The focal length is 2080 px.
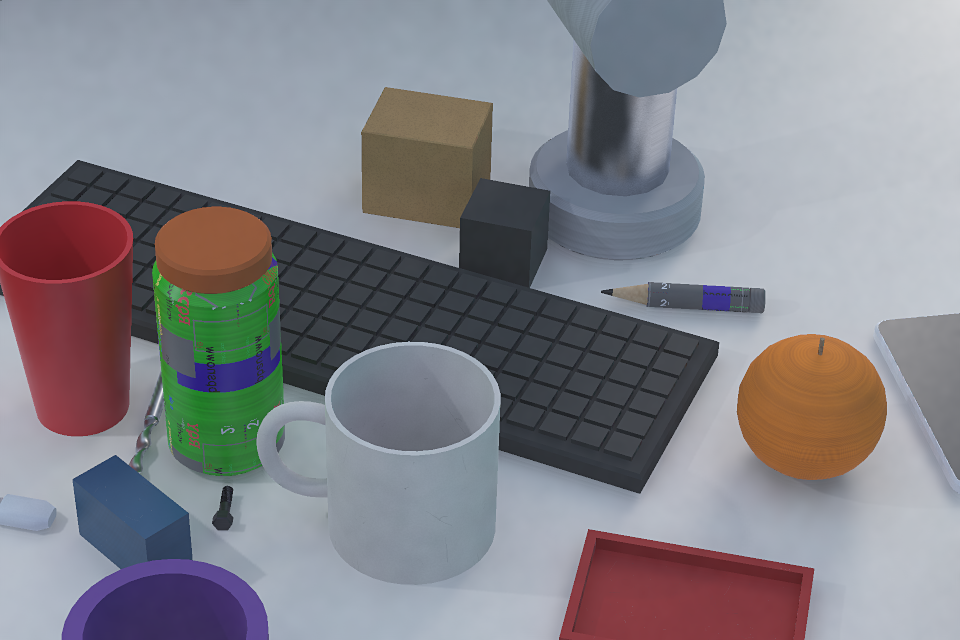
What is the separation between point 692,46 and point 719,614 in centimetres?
34.7

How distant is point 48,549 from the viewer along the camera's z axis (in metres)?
1.075

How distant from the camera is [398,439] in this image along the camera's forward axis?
111.2 centimetres

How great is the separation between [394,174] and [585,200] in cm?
12.1

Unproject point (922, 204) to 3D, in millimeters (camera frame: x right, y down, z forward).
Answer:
(285, -74, 1340)

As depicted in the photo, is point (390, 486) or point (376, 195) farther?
point (376, 195)

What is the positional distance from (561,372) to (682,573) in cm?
15.5

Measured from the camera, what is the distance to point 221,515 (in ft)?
3.557

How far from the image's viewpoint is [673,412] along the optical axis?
115.1 centimetres

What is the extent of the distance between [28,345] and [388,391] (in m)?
0.194

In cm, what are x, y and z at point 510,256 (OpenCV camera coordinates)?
(1.8, -3.8, 124.7)

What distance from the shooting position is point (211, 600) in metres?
1.002

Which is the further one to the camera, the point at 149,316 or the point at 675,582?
the point at 149,316

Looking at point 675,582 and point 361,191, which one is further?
point 361,191

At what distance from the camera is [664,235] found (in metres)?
1.277

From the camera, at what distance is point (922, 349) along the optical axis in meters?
1.209

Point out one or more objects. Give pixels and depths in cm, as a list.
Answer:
- block [504, 231]: 123.7 cm

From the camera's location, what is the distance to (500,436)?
1134mm
